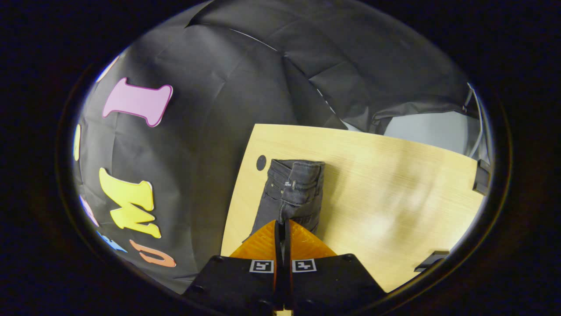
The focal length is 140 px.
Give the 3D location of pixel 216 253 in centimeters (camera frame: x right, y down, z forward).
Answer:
(-39.2, 62.0, 59.4)

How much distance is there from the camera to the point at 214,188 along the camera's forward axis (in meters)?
0.530

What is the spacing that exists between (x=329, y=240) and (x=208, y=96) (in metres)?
0.618

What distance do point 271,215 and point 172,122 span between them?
47.6cm

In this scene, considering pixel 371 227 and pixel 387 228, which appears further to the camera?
pixel 371 227

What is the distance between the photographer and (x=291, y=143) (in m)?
0.383

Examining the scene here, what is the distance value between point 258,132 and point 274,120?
0.383ft

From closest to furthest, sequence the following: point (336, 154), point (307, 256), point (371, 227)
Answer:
point (307, 256) < point (371, 227) < point (336, 154)

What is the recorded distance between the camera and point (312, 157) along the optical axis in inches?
12.43

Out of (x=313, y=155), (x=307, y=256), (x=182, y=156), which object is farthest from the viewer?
(x=182, y=156)

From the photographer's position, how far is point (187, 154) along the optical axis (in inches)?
16.67

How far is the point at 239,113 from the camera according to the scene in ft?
1.709

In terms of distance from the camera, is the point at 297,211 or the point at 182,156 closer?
the point at 297,211

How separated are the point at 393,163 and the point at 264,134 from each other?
0.426 m

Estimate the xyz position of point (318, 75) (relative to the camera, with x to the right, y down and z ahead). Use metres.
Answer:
(0.189, -0.506, 0.578)

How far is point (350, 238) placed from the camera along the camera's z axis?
19.8 centimetres

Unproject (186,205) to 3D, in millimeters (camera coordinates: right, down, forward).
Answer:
(-390, 203, 445)

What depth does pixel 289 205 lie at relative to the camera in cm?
15.3

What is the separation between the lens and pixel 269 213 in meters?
0.361

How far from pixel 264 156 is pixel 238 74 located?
1.297 ft

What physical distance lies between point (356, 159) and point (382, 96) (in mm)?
720

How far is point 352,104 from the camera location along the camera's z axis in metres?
0.730
